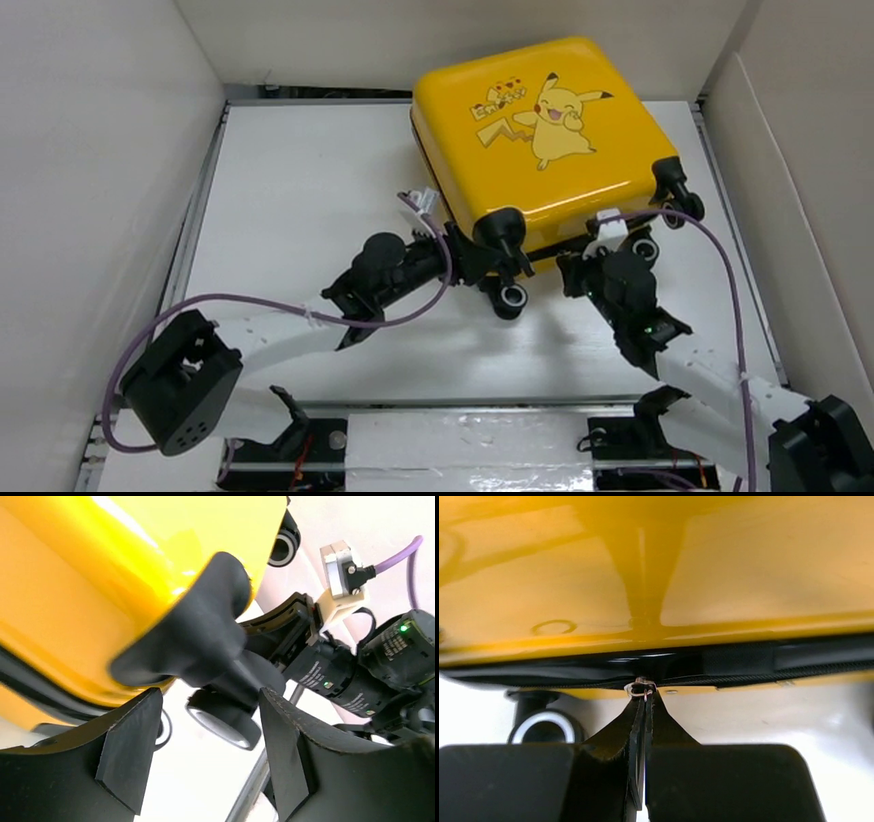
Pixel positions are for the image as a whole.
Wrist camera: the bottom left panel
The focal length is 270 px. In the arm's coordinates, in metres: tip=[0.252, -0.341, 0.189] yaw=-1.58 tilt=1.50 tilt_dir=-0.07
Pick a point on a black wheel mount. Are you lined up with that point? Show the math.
Black wheel mount: pixel (197, 642)
Spot straight below the gripper: (90, 753)
Offset right in the picture ≈ -0.024 m, ignoring height (the point only appears right of the landing spot because of the viewpoint)
Offset up in the picture ≈ 0.011 m
Picture right, in the arm's axes = (cos(yaw), sin(yaw)) = (cos(-1.58), sin(-1.58)) = (-0.009, -1.000)
Picture up, in the arm's axes = (-sin(yaw), cos(yaw)) = (1.000, -0.009)
Move = offset right × picture right + offset up × picture up = -0.024 × (-0.009, -1.000) + 0.011 × (1.000, -0.009) = (0.011, 0.024) m
Goal = tip + move = (0.252, -0.341) + (0.011, 0.024) = (0.263, -0.317) m
Length of the move = √(0.011² + 0.024²) = 0.026 m
Lined up (within 0.02 m)? 0.026 ≥ 0.02, so no
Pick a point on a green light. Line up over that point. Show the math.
Green light: pixel (405, 628)
Spot straight below the gripper: (90, 753)
Offset right in the picture ≈ 0.146 m
Offset up in the picture ≈ 0.077 m
Picture right, in the arm's axes = (cos(yaw), sin(yaw)) = (cos(-1.58), sin(-1.58)) = (-0.009, -1.000)
Picture up, in the arm's axes = (-sin(yaw), cos(yaw)) = (1.000, -0.009)
Move = offset right × picture right + offset up × picture up = 0.146 × (-0.009, -1.000) + 0.077 × (1.000, -0.009) = (0.076, -0.147) m
Goal = tip + move = (0.252, -0.341) + (0.076, -0.147) = (0.328, -0.488) m
Length of the move = √(0.076² + (-0.147)²) = 0.165 m
Lined up before the move (within 0.02 m)? 0.165 ≥ 0.02, so no
